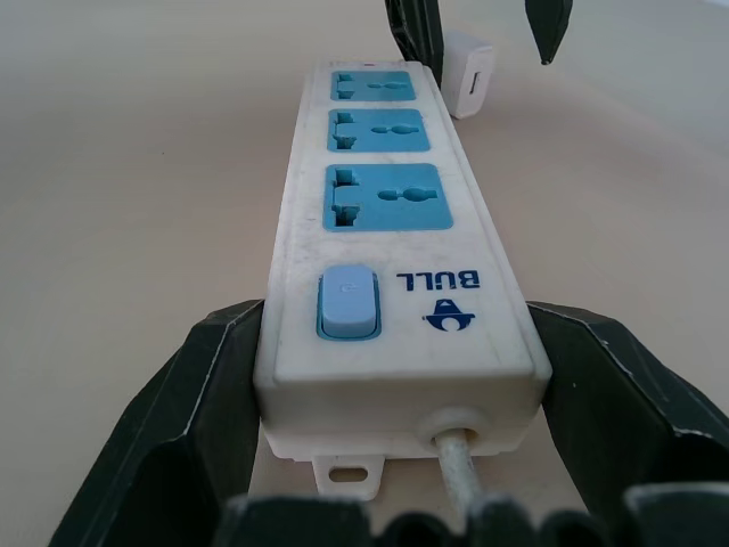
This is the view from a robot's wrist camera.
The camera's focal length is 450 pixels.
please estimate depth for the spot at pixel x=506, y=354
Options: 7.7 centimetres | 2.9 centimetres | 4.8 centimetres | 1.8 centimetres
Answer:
7.7 centimetres
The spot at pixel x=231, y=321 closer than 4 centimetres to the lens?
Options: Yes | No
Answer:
No
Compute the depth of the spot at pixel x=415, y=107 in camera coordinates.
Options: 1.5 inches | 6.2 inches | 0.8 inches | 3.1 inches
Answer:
6.2 inches
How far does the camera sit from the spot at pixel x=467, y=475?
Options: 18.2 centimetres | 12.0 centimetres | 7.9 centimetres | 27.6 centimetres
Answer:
7.9 centimetres
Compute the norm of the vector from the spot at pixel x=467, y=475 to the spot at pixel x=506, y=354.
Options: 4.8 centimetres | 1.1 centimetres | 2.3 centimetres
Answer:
2.3 centimetres
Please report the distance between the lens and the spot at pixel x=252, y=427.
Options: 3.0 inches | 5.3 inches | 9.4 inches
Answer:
3.0 inches
